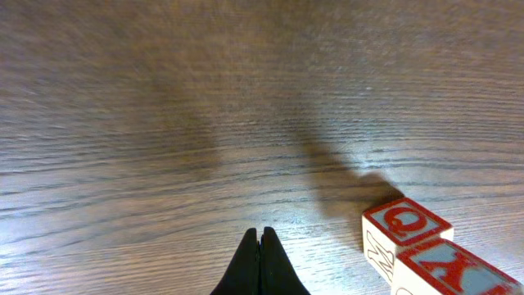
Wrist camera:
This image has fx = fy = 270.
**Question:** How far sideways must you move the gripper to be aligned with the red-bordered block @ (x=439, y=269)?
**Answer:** That's 7.0 centimetres to the right.

